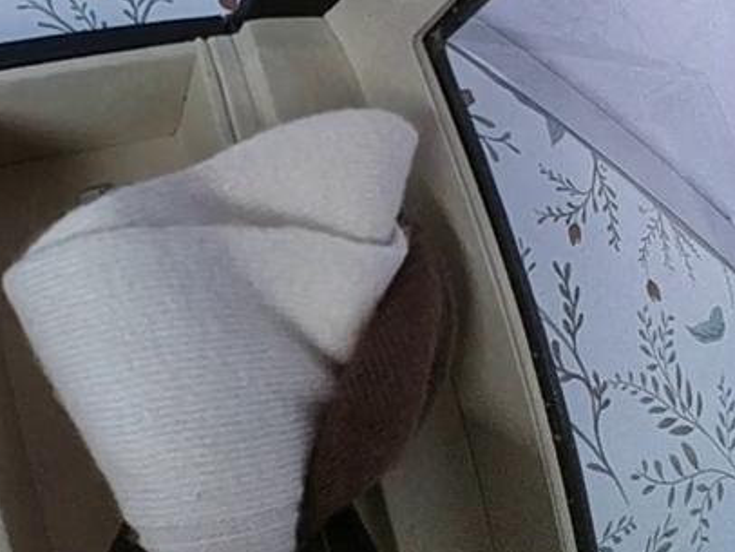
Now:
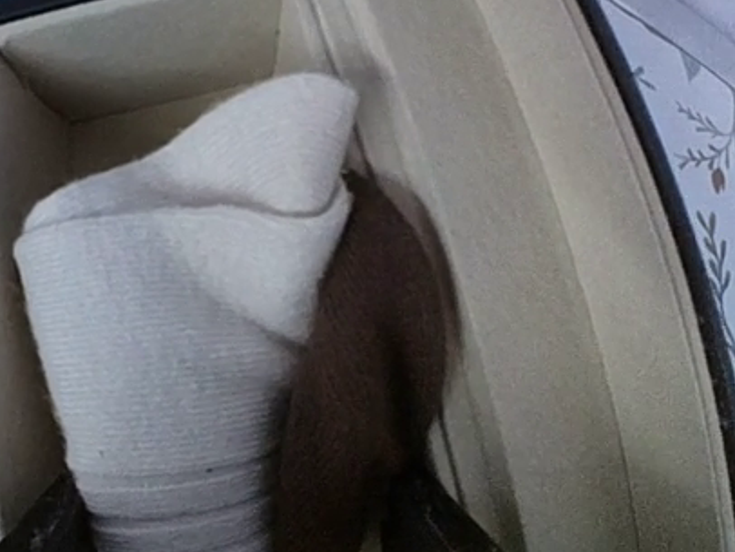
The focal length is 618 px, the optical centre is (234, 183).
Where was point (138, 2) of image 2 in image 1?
[69, 70]
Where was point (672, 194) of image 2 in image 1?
[513, 256]
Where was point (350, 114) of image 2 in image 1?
moved
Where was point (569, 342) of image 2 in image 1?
hidden
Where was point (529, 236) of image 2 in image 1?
hidden
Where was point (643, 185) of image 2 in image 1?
[489, 248]
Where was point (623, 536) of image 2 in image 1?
[479, 532]
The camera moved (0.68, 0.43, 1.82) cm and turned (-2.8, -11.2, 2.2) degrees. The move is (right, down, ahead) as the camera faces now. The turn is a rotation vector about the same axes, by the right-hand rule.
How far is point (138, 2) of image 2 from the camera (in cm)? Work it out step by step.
Same point in image 1: (69, 70)
Lens distortion: small
Without the rotation = (69, 70) rotated by (2.8, 11.2, -2.2) degrees = (188, 47)
Disparity in x = 188 - 138 = 50 px
Pixels from centre = 188 - 234 = -46 px
Depth = (focal length · move right - pixels from centre · move ahead) / disparity = (618 · 0.68 - (-46) · 1.82) / 50 = (420.24 - (-83.72)) / 50 = 503.96 / 50 = 10.1 cm
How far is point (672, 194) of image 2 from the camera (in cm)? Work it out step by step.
Same point in image 1: (513, 256)
Lens distortion: too large to triangulate
Depth by eye ≈ 7.2 cm
